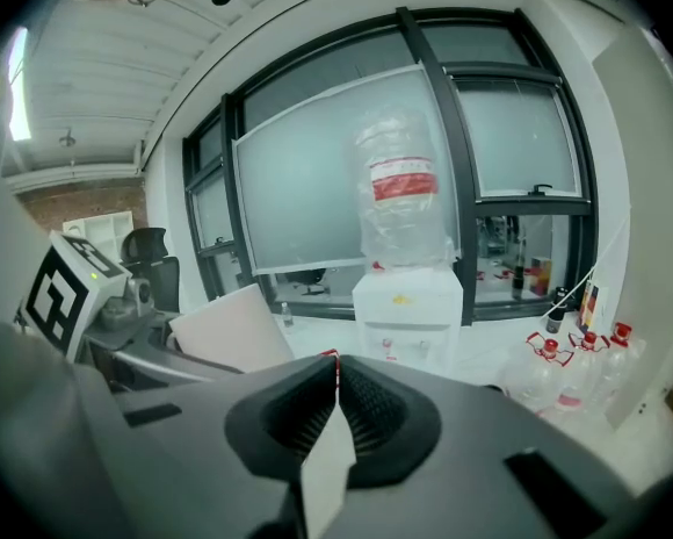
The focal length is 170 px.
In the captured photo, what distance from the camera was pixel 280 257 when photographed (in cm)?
137.4

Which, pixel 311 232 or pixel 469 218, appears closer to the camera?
pixel 469 218

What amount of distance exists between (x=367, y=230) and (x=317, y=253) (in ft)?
2.530

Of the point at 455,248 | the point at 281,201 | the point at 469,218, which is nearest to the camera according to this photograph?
the point at 469,218

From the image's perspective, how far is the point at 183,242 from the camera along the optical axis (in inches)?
64.68

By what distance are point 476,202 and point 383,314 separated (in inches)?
30.95

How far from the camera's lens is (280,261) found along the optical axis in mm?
1386

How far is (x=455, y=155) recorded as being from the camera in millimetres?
695

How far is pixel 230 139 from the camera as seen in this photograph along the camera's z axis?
123.4cm

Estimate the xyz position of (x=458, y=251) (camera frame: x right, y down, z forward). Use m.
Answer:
(0.687, -0.102, 0.868)

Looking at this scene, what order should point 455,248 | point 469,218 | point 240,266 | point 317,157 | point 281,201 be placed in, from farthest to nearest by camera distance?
point 240,266, point 281,201, point 317,157, point 455,248, point 469,218

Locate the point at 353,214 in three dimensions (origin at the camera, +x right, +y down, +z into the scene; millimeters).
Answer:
(105, -344, 1062)

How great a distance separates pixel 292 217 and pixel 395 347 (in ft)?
3.523

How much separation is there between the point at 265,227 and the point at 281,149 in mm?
616

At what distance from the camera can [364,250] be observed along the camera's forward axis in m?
0.553

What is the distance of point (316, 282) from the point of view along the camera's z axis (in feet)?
4.826

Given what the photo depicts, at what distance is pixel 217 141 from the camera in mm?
1445

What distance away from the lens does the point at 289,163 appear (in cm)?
112.0

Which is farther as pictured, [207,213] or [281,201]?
[207,213]

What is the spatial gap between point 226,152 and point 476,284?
207.9 centimetres

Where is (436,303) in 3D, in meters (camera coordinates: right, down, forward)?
(0.251, 0.085, 0.399)

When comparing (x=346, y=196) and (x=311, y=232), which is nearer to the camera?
(x=346, y=196)

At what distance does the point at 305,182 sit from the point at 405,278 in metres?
0.975
